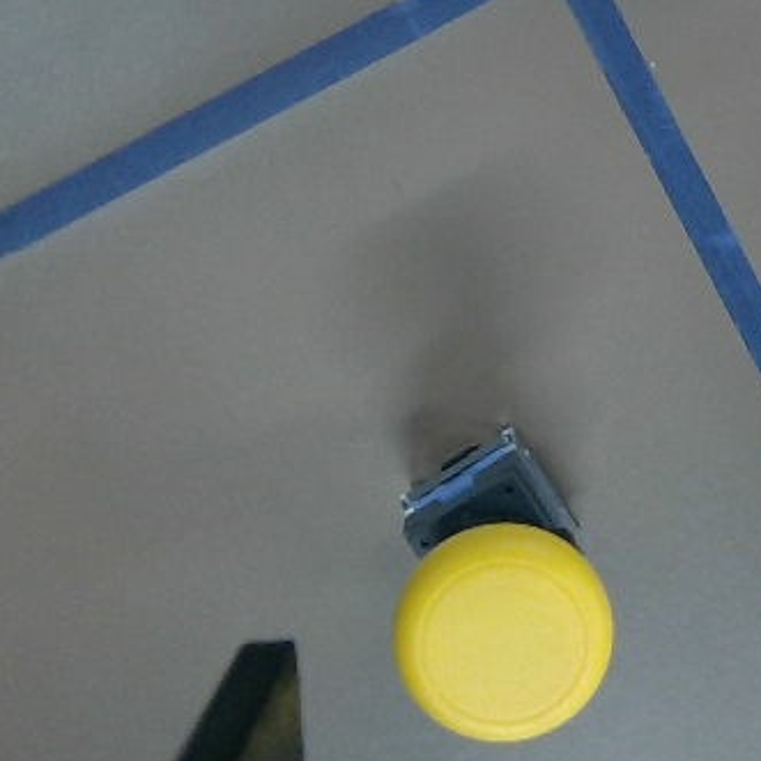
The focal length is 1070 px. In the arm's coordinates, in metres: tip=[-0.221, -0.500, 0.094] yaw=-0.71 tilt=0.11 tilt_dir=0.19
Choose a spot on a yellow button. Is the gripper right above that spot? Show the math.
Yellow button: pixel (504, 621)
Spot straight below the gripper: (597, 605)
Gap right in the picture ≈ -0.016 m
Gap up in the picture ≈ -0.002 m
Picture right, in the arm's axes = (cos(yaw), sin(yaw)) = (cos(-0.71), sin(-0.71)) = (0.758, -0.652)
Picture up, in the arm's axes = (-sin(yaw), cos(yaw)) = (0.652, 0.758)
Move = gap right · picture right + gap up · picture up = -0.016 · (0.758, -0.652) + (-0.002) · (0.652, 0.758) = (-0.013, 0.009) m
Target = tip + move = (-0.221, -0.500) + (-0.013, 0.009) = (-0.234, -0.491) m
Length of the move = √((-0.013)² + 0.009²) = 0.016 m
Lined up (within 0.02 m)? 0.016 < 0.02, so yes
